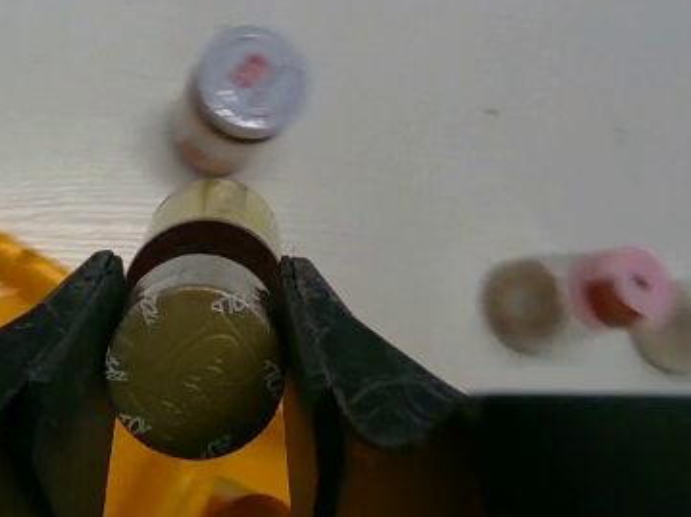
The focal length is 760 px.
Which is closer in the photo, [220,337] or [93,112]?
[220,337]

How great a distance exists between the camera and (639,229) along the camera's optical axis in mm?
605

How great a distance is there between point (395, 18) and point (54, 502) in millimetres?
511

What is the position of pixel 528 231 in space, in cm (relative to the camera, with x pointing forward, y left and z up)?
(56.5, -12.8, 2.0)

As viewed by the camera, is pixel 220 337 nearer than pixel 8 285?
Yes

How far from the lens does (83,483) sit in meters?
0.104

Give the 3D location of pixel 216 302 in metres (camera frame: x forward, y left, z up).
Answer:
(0.117, 0.020, -0.007)

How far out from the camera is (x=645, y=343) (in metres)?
0.574

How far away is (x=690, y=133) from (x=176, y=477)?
49.3 cm

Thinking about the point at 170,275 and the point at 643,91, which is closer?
the point at 170,275

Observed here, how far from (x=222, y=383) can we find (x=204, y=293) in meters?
0.015

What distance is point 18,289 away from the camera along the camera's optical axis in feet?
1.341

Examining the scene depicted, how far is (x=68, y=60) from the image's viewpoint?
449 millimetres

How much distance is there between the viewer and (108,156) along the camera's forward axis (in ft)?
1.478

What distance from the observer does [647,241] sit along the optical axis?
1.988 ft

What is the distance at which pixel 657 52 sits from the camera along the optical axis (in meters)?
0.643

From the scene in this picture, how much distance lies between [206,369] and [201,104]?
0.962 ft

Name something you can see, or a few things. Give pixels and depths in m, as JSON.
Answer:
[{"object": "yellow label", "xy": [220, 208], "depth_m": 0.150}]
